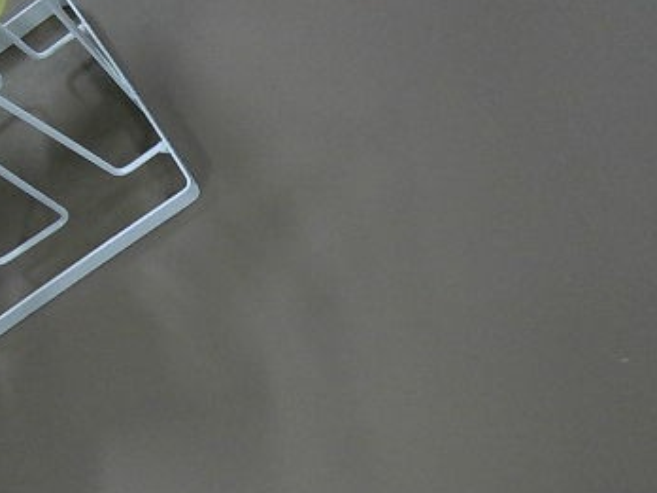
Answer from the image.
### How far away does the point at (70, 206) sit from the point where this was shot? In inches, please. Digits only.
16.8

### Between the point at (612, 206) and the point at (121, 414), how far is it? In inches, please. Digits only.
9.4

### camera to the point at (455, 342) distance pls
In inches, please. Digits only.
15.1

